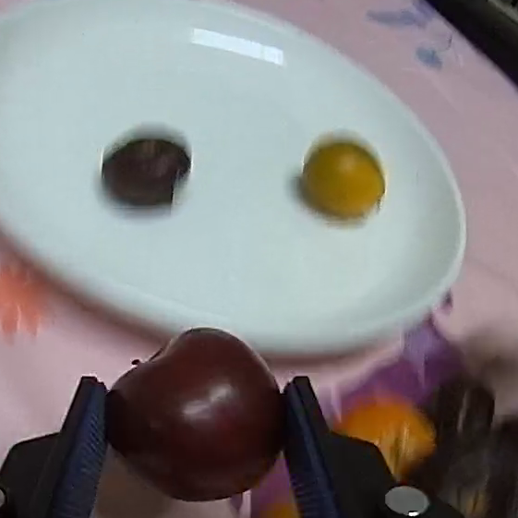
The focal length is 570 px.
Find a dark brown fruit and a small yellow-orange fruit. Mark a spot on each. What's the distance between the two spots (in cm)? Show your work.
Dark brown fruit: at (146, 175), depth ~ 22.5 cm
Small yellow-orange fruit: at (342, 178), depth ~ 25.4 cm
Offset in the image plane ~ 8.7 cm
Depth offset = 25.4 - 22.5 = 2.9 cm
Distance = sqrt(offset in the image plane**2 + depth offset**2) = sqrt(8.7**2 + 2.9**2) = 9.2 cm
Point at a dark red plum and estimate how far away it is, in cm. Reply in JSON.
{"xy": [197, 427], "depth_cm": 10.6}
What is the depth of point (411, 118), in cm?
31.4
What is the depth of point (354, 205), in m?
0.260
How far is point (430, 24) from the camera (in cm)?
49.8
